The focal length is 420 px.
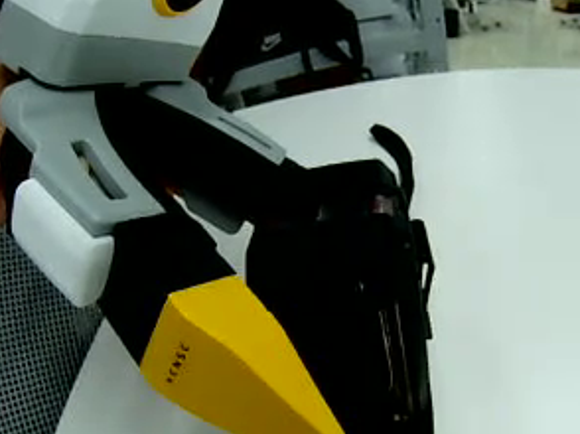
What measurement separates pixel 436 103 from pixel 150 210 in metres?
0.341

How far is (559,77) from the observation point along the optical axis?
14.78 inches

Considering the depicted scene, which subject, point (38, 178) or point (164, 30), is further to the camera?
point (164, 30)

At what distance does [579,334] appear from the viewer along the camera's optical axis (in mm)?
138

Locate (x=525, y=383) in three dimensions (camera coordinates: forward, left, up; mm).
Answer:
(131, -89, -62)

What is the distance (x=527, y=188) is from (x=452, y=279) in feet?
0.304

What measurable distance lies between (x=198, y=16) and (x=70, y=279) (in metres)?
0.090

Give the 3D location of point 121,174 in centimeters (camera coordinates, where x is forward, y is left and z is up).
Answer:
(10.4, 4.5, 1.2)

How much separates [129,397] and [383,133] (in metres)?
0.272

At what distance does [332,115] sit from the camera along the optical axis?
413mm

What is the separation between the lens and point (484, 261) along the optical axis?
193 mm

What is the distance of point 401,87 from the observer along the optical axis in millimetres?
434

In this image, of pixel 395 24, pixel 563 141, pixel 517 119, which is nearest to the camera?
pixel 563 141

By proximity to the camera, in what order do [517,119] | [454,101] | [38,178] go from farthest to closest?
[454,101], [517,119], [38,178]

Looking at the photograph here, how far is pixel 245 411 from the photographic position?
0.275ft

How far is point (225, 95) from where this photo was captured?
107.4 cm

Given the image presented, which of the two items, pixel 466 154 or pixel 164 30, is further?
pixel 466 154

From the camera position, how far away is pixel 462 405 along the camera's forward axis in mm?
134

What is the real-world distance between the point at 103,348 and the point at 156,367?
17.0cm

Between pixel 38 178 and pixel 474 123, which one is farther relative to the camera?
pixel 474 123

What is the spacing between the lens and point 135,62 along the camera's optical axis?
122 mm

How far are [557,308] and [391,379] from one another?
0.104 metres

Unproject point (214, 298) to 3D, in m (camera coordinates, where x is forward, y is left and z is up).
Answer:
(0.088, 0.017, -0.017)
